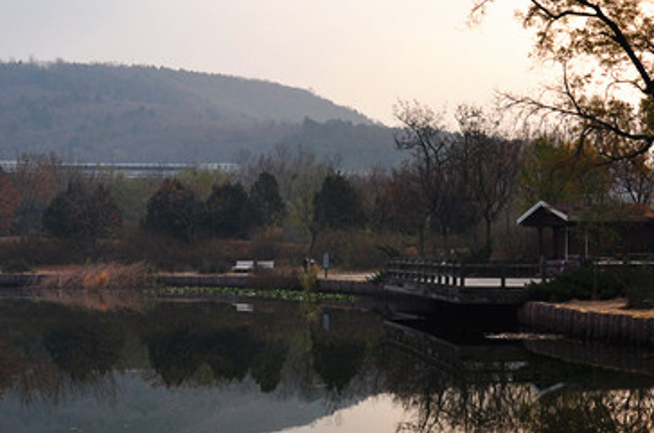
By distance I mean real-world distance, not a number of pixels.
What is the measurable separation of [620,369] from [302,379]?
669 centimetres

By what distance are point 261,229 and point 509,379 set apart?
52949mm

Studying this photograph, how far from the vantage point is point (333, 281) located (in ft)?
163

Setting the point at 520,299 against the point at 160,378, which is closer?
the point at 160,378

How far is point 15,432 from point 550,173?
23911 mm

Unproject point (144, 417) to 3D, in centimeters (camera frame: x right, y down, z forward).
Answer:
(-304, 336, 1643)

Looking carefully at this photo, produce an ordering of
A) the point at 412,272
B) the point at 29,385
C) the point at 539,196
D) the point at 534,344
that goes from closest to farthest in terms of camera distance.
the point at 29,385
the point at 534,344
the point at 412,272
the point at 539,196

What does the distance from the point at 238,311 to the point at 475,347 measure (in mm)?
16605

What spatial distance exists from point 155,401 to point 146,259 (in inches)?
1961

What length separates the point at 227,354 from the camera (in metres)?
25.4

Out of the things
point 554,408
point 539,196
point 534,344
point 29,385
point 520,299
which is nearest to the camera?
point 554,408

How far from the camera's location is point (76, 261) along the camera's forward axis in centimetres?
6952

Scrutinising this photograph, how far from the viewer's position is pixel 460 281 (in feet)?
109

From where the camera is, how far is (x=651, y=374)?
1940 cm

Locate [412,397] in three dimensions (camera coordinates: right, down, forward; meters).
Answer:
(1.59, 3.37, 18.20)

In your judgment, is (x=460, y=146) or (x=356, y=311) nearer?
(x=356, y=311)

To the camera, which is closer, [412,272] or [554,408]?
[554,408]

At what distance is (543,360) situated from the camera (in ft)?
74.2

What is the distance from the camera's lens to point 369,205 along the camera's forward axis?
75.3 metres

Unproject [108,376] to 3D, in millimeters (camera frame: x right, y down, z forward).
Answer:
(-4736, 3482, 21488)

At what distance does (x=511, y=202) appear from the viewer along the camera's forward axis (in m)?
62.4

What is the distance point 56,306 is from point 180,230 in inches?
970

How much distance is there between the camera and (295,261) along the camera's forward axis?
65.0 meters
